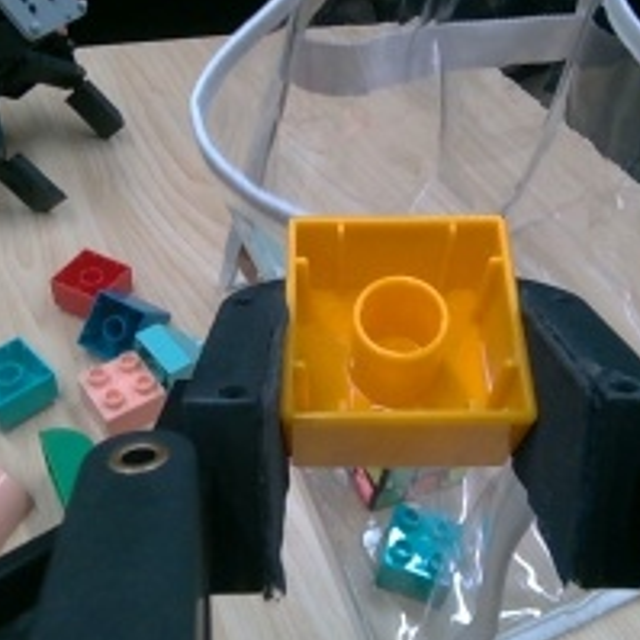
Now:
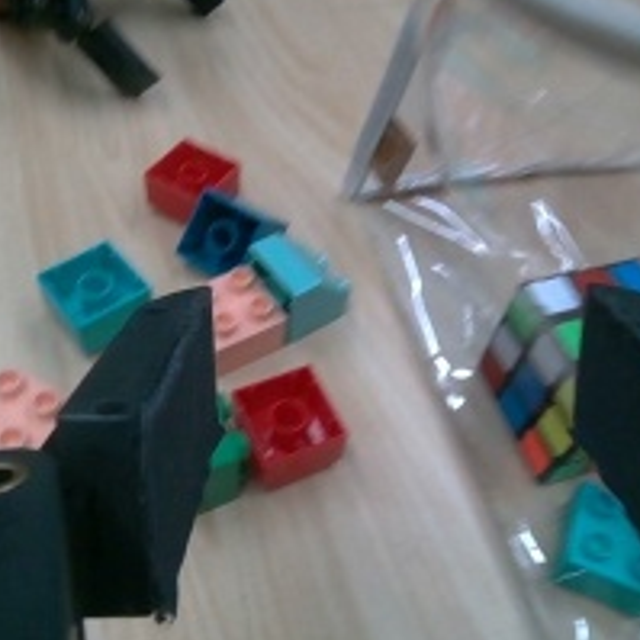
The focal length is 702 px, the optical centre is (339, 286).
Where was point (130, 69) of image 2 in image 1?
[39, 191]
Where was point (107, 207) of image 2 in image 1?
[20, 308]
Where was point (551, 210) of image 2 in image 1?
hidden
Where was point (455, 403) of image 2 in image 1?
hidden
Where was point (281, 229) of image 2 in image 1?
[163, 319]
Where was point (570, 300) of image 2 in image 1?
hidden
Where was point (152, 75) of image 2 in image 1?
[60, 195]
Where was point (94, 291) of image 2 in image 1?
[7, 378]
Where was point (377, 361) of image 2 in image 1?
hidden
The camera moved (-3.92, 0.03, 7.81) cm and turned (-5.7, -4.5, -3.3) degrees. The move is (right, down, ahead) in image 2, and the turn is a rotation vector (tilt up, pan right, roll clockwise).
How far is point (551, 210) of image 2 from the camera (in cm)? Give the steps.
Match in image 1: hidden, so can't triangulate
Estimated depth ~ 36.4 cm
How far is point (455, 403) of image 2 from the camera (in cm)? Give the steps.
Match in image 1: hidden, so can't triangulate
Estimated depth ~ 28.1 cm
